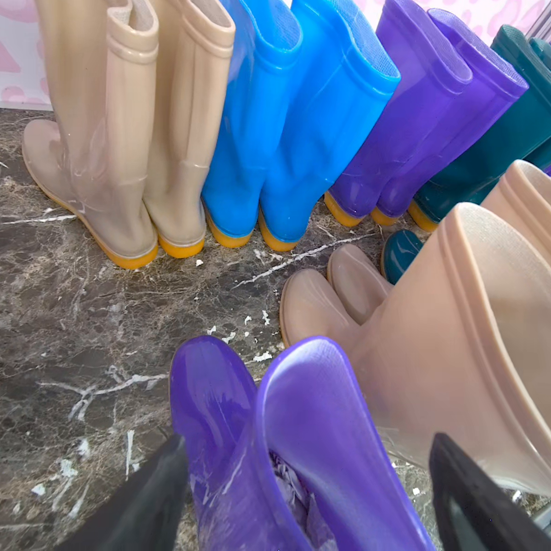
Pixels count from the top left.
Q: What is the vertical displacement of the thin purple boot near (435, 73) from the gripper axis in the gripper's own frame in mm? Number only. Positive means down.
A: -119
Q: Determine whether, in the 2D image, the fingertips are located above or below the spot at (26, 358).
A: Below
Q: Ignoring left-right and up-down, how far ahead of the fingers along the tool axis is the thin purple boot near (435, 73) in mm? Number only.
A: 319
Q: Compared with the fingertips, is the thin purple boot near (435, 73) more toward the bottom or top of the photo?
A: Top
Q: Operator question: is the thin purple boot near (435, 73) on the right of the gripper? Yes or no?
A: Yes
